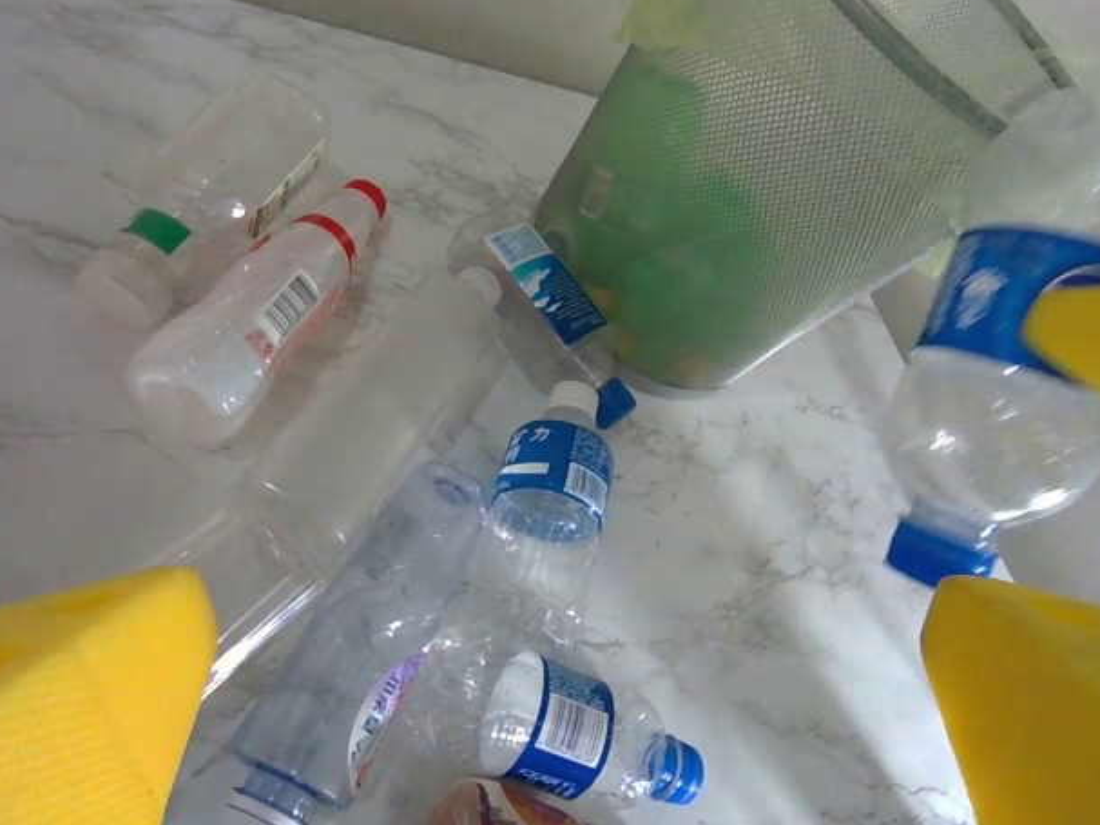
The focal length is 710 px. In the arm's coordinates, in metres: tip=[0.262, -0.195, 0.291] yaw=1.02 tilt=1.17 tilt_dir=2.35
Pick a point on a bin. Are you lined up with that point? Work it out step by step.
Bin: pixel (800, 156)
Where the gripper would land if lowered vertically: (255, 766)
Gap right in the image ≈ 0.161 m
Gap up in the image ≈ 0.264 m
Image right, in the arm's axes = (cos(yaw), sin(yaw)) = (cos(1.02), sin(1.02)) = (0.523, 0.852)
Image up, in the arm's axes = (-sin(yaw), cos(yaw)) = (-0.852, 0.523)
Move = gap right × image right + gap up × image up = 0.161 × (0.523, 0.852) + 0.264 × (-0.852, 0.523) = (-0.141, 0.275) m
New position = tip + move = (0.262, -0.195) + (-0.141, 0.275) = (0.121, 0.080) m
Length of the move = √((-0.141)² + 0.275²) = 0.309 m
Lined up (within 0.02 m)? 0.309 ≥ 0.02, so no
